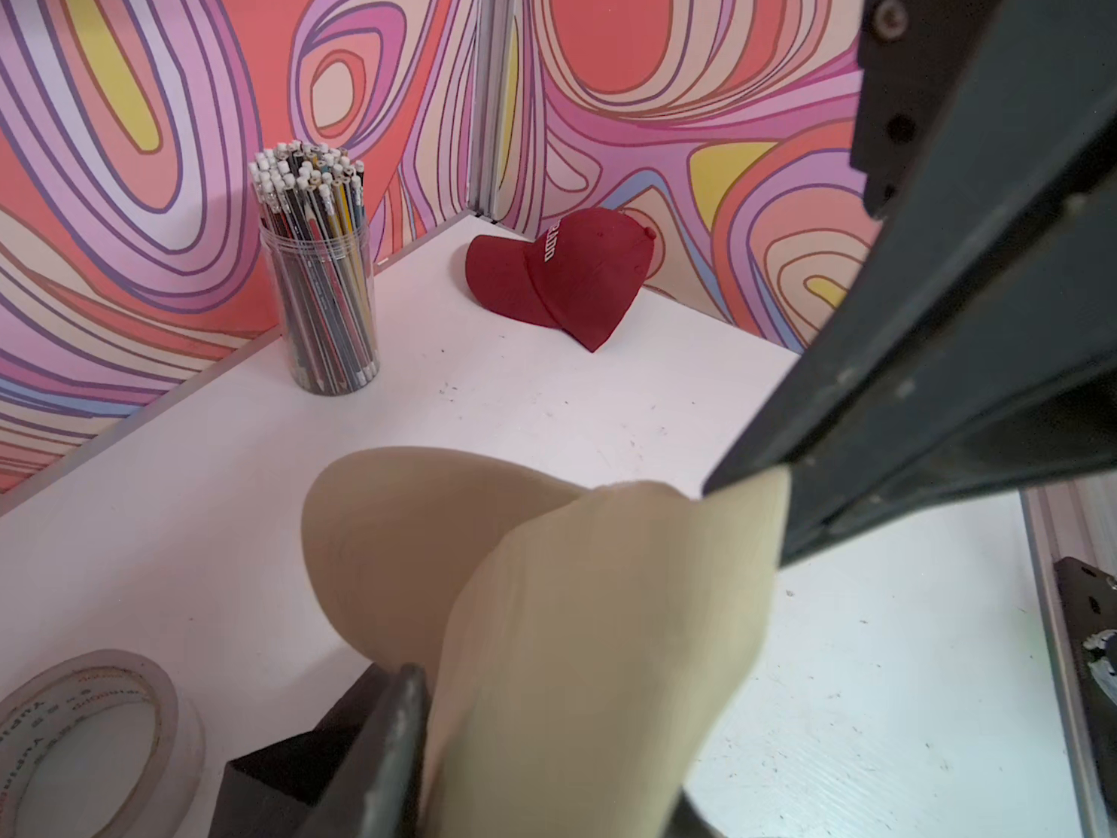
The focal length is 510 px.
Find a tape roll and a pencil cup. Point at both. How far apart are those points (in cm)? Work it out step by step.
Tape roll: pixel (102, 680), depth ≈ 27.7 cm
Pencil cup: pixel (318, 269), depth ≈ 39.7 cm
Gap across the image ≈ 25.3 cm
Depth gap = 39.7 − 27.7 = 12.0 cm
Total distance = √(gap across the image² + depth gap²) = √(25.3² + 12.0²) = 28.0 cm
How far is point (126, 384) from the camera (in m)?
0.452
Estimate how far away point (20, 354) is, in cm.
37.8
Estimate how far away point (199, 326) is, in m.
0.491
